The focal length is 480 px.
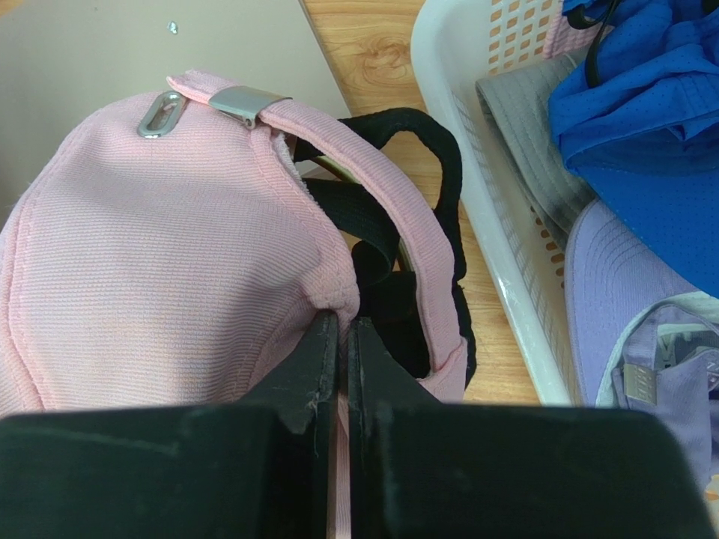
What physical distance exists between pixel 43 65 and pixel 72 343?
368 mm

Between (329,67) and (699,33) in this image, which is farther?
(329,67)

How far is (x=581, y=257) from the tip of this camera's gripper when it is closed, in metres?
0.180

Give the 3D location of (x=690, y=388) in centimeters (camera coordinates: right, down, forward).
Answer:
(19.4, 7.0, 28.6)

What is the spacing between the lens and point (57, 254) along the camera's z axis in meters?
0.122

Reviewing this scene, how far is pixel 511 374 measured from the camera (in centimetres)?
35.2

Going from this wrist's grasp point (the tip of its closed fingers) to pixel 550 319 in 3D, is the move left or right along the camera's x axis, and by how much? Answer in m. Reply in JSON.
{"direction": "right", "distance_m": 0.109}

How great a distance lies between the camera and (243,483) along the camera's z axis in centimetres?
3.2

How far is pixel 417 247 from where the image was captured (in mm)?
142

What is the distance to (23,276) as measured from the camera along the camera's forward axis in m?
0.122

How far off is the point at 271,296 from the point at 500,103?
0.223 metres

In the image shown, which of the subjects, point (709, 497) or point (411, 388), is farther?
point (709, 497)

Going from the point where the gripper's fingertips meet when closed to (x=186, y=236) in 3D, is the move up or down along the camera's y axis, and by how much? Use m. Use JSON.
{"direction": "up", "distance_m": 0.025}

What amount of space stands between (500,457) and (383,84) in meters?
0.349

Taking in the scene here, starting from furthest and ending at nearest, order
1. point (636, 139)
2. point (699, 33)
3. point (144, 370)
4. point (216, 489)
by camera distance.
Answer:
point (636, 139)
point (699, 33)
point (144, 370)
point (216, 489)

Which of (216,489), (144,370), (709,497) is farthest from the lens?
(709,497)

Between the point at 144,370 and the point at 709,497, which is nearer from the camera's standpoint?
the point at 144,370

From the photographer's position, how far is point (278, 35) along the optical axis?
0.349 metres

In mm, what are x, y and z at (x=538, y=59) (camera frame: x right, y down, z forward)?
(112, -132, 303)

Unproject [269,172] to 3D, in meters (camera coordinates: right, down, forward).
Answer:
(-0.025, -0.027, 0.134)

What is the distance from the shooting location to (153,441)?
0.033 metres

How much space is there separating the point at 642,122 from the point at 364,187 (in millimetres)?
166

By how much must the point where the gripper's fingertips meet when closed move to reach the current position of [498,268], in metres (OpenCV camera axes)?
(0.075, -0.017, 0.098)

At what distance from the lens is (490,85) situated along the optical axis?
0.965ft

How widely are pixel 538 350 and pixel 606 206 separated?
0.102m

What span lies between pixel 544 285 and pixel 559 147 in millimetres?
81

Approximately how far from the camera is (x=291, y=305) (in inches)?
5.10
